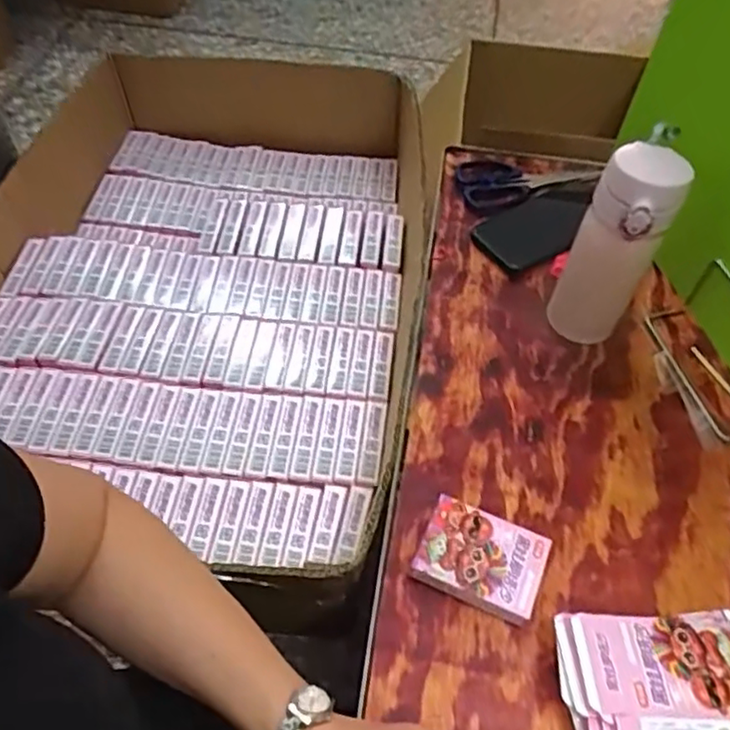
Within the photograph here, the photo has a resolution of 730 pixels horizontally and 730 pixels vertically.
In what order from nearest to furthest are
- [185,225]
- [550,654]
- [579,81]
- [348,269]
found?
[550,654] → [348,269] → [185,225] → [579,81]

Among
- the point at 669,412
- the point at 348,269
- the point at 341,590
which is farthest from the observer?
the point at 348,269

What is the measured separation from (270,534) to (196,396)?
16.6 cm

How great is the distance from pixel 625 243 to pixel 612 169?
59mm

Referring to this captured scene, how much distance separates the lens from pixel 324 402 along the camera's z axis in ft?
2.141

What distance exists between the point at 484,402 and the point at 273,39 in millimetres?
1746

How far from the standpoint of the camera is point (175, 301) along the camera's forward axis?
0.741 metres

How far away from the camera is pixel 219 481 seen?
0.600 metres

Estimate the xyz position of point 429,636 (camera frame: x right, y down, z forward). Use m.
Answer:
(0.048, 0.200, 0.478)

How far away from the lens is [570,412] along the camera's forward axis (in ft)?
1.934

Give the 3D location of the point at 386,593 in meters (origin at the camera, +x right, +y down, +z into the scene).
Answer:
(0.016, 0.176, 0.498)

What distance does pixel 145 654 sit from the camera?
38.4 centimetres

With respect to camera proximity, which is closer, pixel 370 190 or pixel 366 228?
pixel 366 228

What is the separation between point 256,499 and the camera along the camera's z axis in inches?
23.33

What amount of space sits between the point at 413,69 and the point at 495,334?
1.344m

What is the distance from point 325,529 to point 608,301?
0.320 metres

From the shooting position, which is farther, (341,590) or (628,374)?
(628,374)

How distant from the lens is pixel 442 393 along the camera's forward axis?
59.7 centimetres

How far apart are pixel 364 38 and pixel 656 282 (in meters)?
1.463

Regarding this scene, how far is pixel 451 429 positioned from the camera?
579 mm

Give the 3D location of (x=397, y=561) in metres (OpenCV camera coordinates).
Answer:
(0.026, 0.154, 0.508)

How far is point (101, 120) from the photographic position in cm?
89.0
